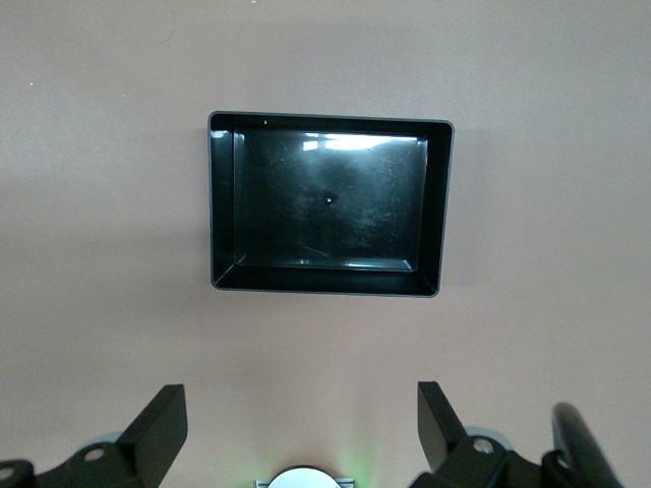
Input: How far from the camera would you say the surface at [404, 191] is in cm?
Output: 63.2
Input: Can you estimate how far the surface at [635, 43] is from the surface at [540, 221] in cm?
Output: 28.9
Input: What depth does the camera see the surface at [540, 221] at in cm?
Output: 63.8
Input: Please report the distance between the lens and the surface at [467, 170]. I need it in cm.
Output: 62.3
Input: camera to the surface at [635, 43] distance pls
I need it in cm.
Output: 58.2
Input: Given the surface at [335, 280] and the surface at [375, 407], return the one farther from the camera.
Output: surface at [375, 407]
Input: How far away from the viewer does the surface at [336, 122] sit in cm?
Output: 55.7
